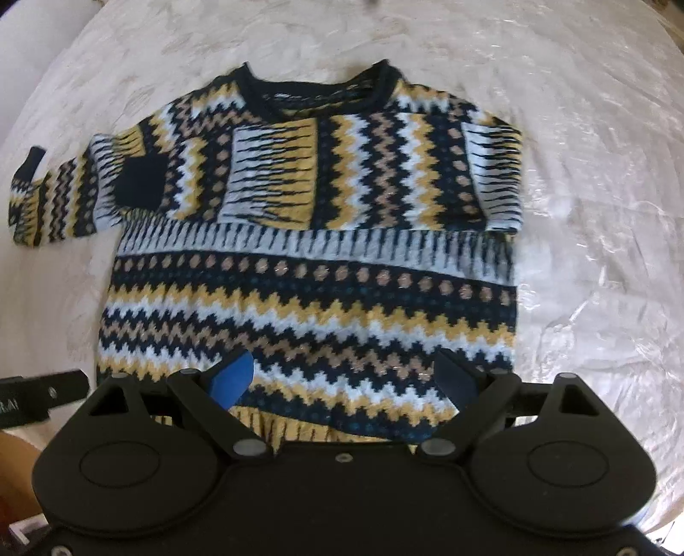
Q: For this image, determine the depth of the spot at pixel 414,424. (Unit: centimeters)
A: Estimated at 23.1 cm.
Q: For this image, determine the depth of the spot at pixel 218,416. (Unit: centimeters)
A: Estimated at 6.6 cm.
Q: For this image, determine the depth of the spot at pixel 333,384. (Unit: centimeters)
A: Estimated at 24.1 cm.
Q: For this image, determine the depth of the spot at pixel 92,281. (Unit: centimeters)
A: Estimated at 28.1 cm.
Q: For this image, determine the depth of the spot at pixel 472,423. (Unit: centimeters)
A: Estimated at 6.3 cm.
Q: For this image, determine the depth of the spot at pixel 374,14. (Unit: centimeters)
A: Estimated at 32.2 cm.
